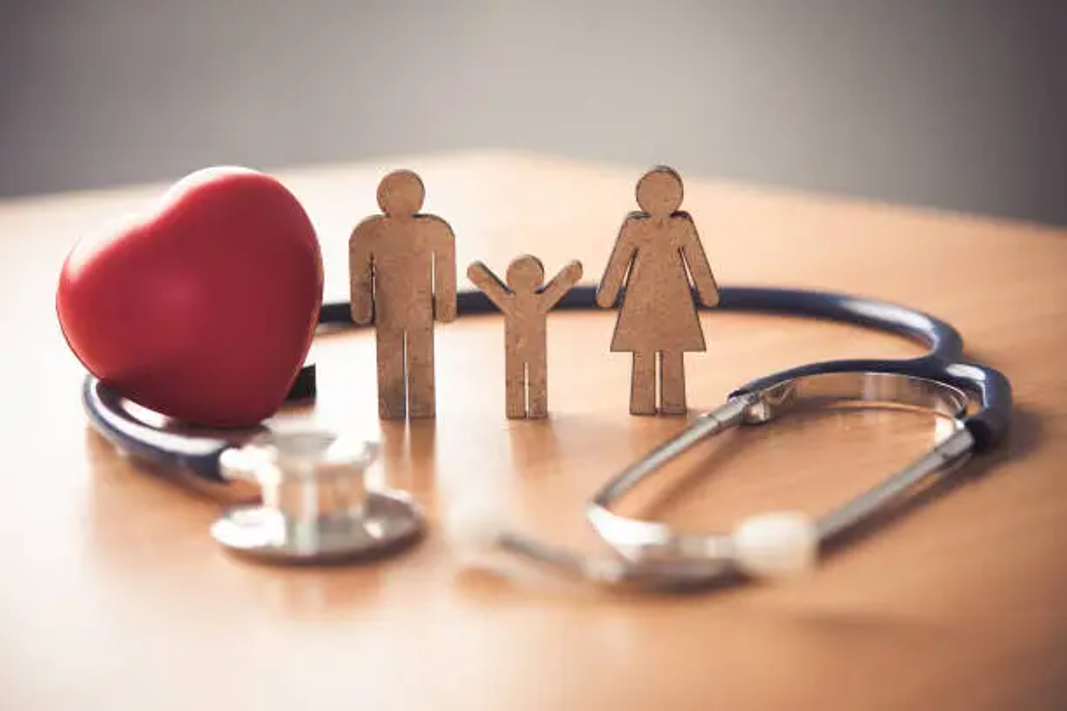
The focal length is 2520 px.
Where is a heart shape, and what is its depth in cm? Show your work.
Position in the image: (199, 300)
Edge pixels: (88, 366), (314, 230)
Apparent span = √((314 − 88)² + (366 − 230)²) = 264 px
True span ≈ 6.8 cm
Distance = focal length × true span / apparent span = 2520 × 6.8 / 264 = 64.9 cm
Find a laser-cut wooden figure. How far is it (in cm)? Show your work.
Position in the image: (403, 291)
Edge pixels: (400, 171), (407, 415)
Apparent span = √((407 − 400)² + (415 − 171)²) = 244 px
True span ≈ 6.4 cm
Distance = focal length × true span / apparent span = 2520 × 6.4 / 244 = 66.1 cm
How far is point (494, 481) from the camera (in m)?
0.62
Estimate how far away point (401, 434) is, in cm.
65.7
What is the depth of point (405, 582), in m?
0.55
